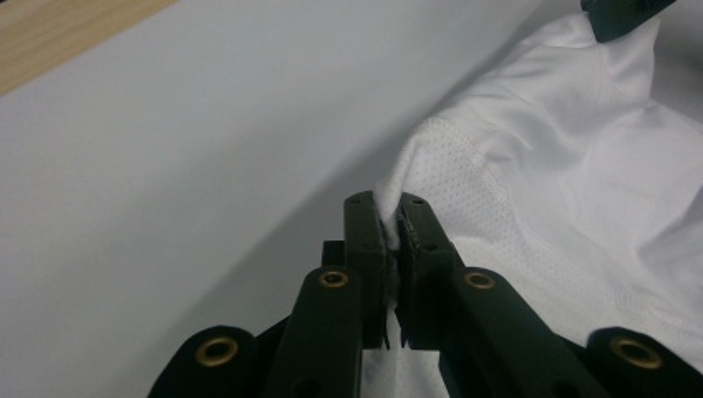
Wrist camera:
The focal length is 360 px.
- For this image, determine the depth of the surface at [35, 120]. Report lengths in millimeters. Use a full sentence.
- The distance between the lens and the surface at [35, 120] is 170 mm.
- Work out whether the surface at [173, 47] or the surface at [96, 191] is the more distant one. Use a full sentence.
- Of the two, the surface at [173, 47] and the surface at [96, 191], the farther is the surface at [173, 47].
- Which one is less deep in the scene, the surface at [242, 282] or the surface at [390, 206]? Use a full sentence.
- Weighing the surface at [242, 282] against the surface at [390, 206] for camera distance, the nearer is the surface at [390, 206].
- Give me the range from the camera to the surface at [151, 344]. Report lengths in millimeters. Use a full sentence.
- The surface at [151, 344] lies at roughly 129 mm from the camera.
